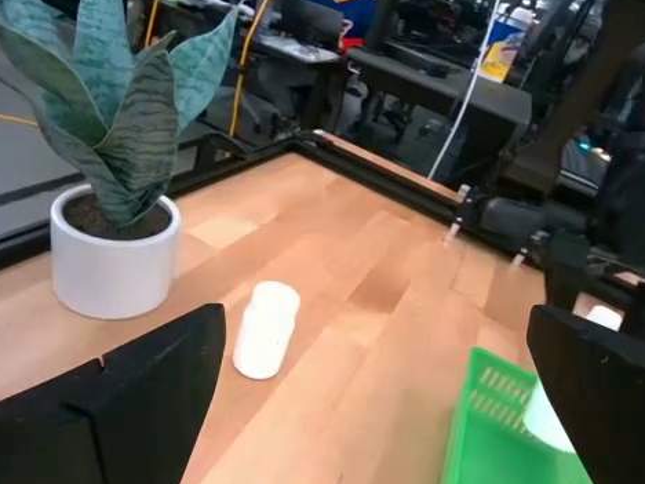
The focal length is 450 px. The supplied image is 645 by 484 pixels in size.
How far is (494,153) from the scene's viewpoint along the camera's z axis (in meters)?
0.968

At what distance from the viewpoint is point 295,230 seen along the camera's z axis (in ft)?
1.833

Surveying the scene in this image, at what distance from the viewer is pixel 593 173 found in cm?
99.3

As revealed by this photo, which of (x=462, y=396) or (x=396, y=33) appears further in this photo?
(x=396, y=33)

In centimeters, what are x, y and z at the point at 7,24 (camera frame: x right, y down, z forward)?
(-15.8, -10.9, 22.3)

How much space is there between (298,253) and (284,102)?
1718mm

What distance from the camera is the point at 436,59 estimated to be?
107.7cm

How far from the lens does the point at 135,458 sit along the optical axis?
68 millimetres

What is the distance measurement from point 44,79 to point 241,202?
1.076 ft

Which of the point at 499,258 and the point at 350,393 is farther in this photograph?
the point at 499,258

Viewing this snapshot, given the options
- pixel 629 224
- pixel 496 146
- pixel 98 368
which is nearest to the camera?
pixel 98 368

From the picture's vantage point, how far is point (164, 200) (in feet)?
1.266

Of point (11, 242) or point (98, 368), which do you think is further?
point (11, 242)

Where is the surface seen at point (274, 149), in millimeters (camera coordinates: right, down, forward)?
(-78, -151, 733)

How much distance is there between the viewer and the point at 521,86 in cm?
125.6

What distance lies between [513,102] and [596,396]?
44.14 inches

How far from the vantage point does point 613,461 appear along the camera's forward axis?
7.7cm

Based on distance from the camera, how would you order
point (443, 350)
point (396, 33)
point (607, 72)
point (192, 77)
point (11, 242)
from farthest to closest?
point (396, 33) → point (607, 72) → point (443, 350) → point (11, 242) → point (192, 77)

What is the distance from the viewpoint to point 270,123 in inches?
100.10

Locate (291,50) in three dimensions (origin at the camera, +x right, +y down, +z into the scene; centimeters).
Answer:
(-13.2, -81.0, 188.6)

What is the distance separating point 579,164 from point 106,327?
1.036 m

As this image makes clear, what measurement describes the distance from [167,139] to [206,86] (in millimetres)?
65

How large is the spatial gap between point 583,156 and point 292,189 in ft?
2.754
